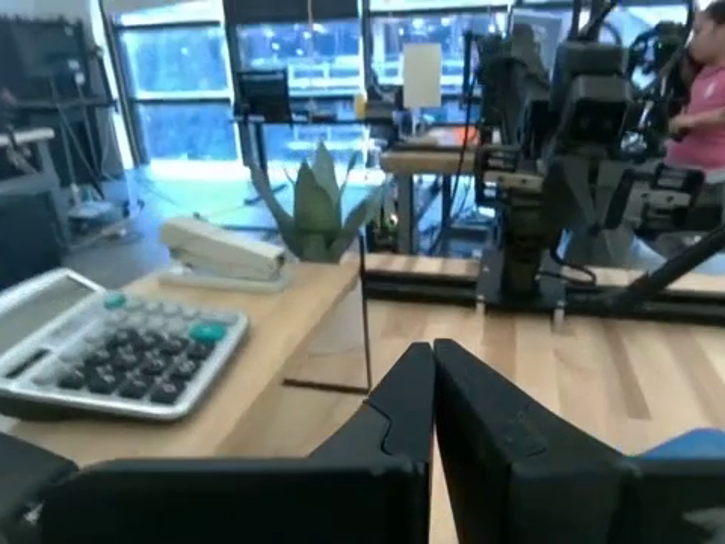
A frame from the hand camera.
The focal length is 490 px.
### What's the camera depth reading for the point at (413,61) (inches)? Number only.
84.0

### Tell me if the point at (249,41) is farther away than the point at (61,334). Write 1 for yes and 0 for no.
1

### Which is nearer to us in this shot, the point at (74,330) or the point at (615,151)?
point at (74,330)

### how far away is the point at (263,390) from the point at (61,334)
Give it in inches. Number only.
5.2

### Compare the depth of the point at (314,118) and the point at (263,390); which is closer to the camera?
point at (263,390)

